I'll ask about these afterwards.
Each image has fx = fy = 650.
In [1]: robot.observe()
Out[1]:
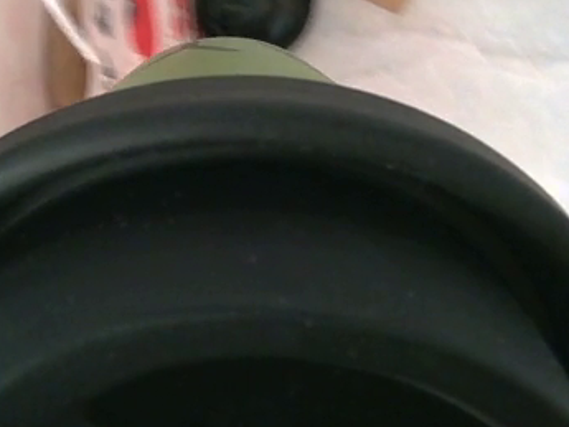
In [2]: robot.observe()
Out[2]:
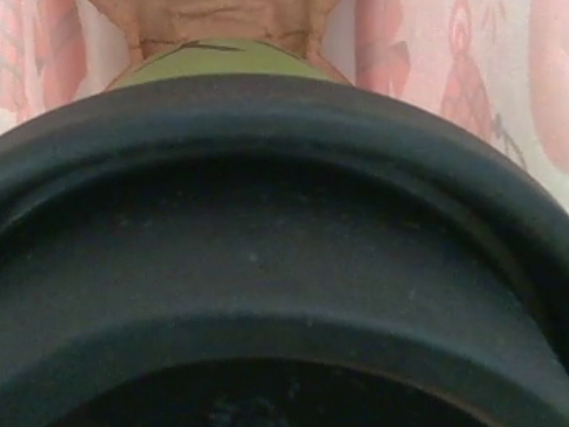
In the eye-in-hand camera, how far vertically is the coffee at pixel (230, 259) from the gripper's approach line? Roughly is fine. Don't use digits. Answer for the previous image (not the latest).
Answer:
Up by forty-four millimetres.
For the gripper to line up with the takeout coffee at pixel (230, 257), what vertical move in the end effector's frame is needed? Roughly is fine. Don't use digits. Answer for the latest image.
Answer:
Up by forty-four millimetres.
